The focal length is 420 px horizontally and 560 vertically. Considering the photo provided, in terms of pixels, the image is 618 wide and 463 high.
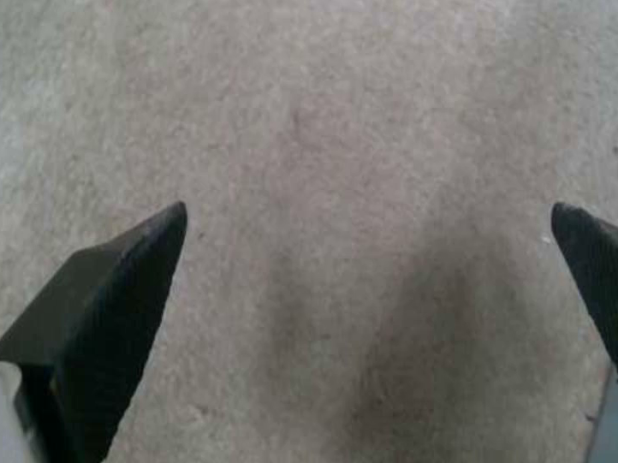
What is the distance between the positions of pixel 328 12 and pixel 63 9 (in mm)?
125

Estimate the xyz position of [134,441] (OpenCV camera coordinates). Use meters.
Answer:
(-0.074, 0.067, 0.183)

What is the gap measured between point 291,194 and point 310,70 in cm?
4.9

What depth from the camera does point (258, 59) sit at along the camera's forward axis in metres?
0.206

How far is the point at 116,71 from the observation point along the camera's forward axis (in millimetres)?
194

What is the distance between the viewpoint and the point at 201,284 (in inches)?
7.60

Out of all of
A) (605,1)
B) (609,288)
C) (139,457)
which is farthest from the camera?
(605,1)

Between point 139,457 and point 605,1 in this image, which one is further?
point 605,1

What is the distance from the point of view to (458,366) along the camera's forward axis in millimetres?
211

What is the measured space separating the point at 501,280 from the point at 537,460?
0.073 metres

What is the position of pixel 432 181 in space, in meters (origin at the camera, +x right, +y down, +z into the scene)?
(0.066, -0.020, 0.217)

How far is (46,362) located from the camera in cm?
7.3

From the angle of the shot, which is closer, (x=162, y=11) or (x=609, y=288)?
(x=609, y=288)

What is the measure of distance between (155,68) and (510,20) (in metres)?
0.197

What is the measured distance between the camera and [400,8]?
22.2 cm

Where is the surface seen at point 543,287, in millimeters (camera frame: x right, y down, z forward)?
(130, 23, 224)

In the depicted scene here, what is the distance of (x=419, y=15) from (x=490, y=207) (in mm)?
88

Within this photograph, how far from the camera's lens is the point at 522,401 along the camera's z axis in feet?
0.707

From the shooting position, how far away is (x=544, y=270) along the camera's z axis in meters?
0.224

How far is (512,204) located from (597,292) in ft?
0.437

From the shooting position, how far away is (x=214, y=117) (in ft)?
0.656

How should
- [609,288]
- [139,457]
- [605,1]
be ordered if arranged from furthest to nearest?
[605,1] > [139,457] > [609,288]
